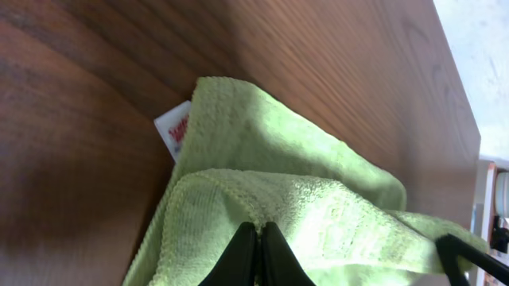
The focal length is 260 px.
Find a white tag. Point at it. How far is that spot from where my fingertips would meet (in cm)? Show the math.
Where the fingertips would meet: at (253, 234), depth ≈ 9.5 cm
White tag: at (170, 122), depth ≈ 12.6 cm
Ahead = object depth - fingertip depth = 12.6 - 9.5 = 3.1 cm
Right of the fingertips ≈ -4.1 cm
Down from the fingertips ≈ -4.4 cm
Distance = sqrt(ahead^2 + right^2 + down^2) = sqrt(3.1^2 + (-4.1)^2 + (-4.4)^2) = 6.8 cm
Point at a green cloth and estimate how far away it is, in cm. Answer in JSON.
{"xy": [328, 207], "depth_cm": 16.7}
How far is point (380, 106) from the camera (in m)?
0.289
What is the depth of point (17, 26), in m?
0.088
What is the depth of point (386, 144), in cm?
30.6
